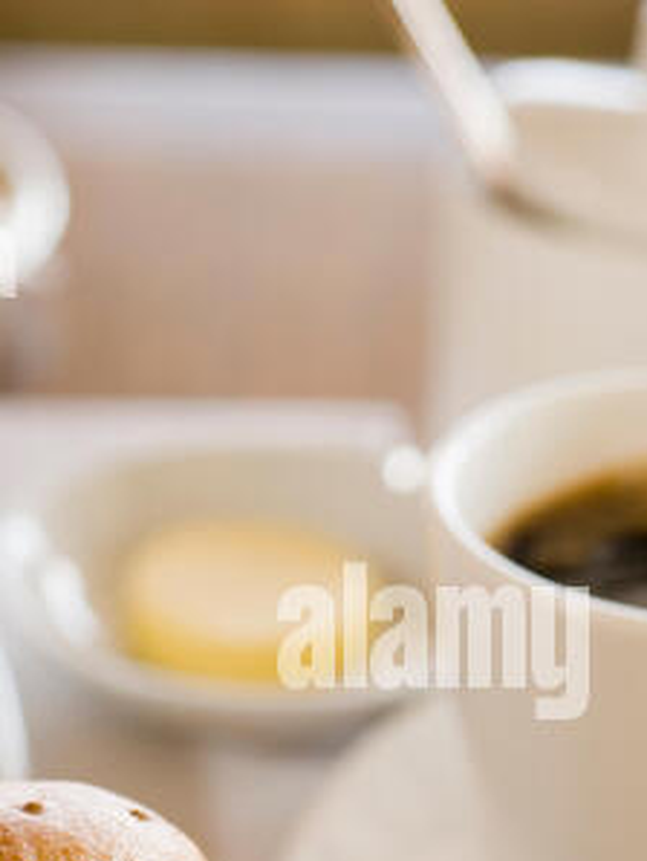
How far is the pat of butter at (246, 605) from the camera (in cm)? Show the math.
Endpoints: (116, 593), (369, 622)
Physical size ~ 6.2 cm
Apparent size = sqrt((369 - 116)**2 + (622 - 593)**2) = 255 px
Focal length ~ 2830 px
Depth = focal length * physical size / apparent size = 2830 * 6.2 / 255 = 68.8 cm
